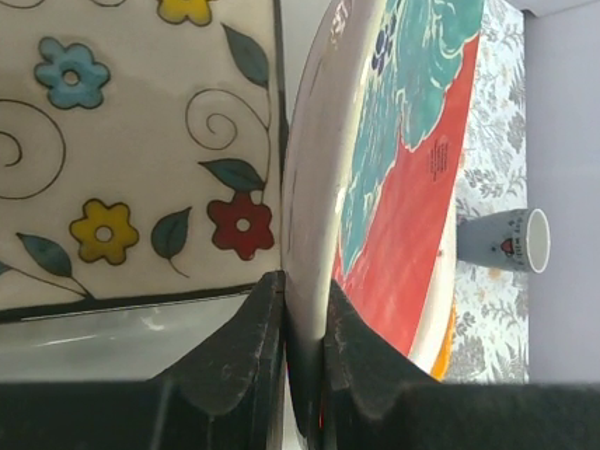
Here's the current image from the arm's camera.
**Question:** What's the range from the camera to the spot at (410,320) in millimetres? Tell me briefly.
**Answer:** Roughly 249 millimetres from the viewpoint.

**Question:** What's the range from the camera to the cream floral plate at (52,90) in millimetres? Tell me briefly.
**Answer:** Roughly 266 millimetres from the viewpoint.

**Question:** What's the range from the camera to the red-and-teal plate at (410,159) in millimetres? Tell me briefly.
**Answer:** Roughly 208 millimetres from the viewpoint.

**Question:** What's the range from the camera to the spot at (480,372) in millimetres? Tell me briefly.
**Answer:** Roughly 666 millimetres from the viewpoint.

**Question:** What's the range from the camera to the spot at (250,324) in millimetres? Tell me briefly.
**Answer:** Roughly 105 millimetres from the viewpoint.

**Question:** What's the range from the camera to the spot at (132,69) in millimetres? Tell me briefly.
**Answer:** Roughly 291 millimetres from the viewpoint.

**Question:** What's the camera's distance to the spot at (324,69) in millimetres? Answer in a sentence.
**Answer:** The depth is 114 millimetres.

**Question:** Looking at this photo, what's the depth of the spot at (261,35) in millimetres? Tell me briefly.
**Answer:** Approximately 333 millimetres.

